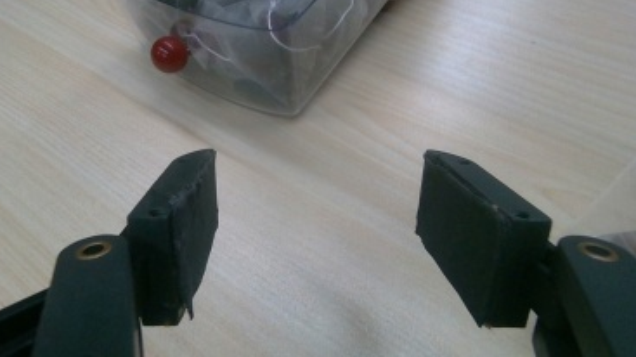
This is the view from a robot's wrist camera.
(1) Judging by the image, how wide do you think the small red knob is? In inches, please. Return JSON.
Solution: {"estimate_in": 0.7}
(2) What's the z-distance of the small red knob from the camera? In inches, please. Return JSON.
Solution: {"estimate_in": 6.9}
